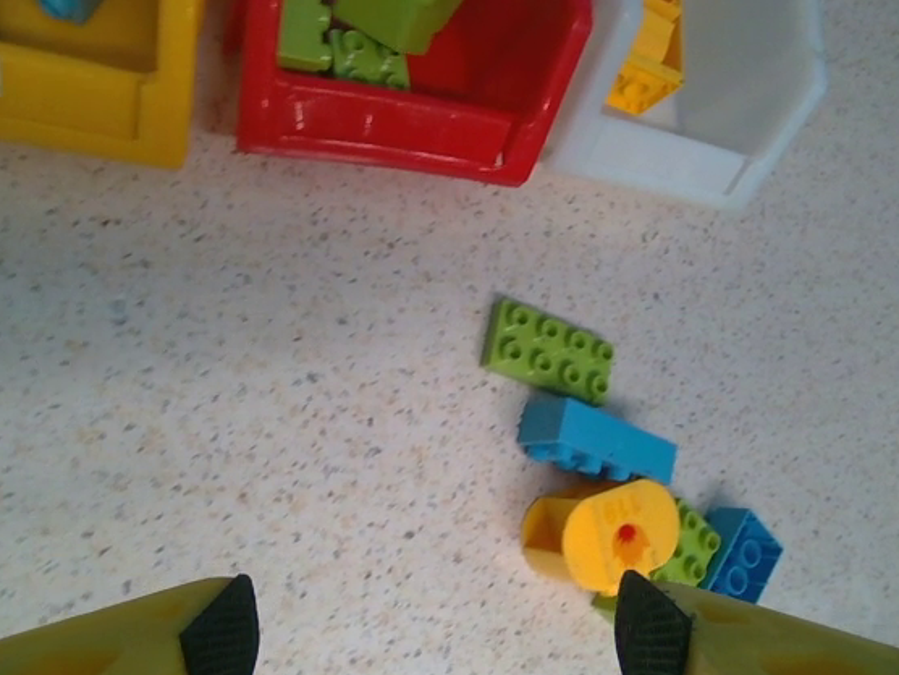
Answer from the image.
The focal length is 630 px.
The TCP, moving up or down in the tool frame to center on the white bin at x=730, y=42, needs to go 8.2cm up.
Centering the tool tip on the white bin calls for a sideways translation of 14.6cm to the right.
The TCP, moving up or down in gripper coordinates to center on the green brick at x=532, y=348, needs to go 4.2cm down.
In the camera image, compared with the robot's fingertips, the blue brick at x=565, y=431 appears higher.
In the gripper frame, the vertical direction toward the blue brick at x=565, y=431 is down.
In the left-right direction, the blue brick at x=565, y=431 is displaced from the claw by 5.1cm to the right.
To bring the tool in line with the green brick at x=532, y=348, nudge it right.
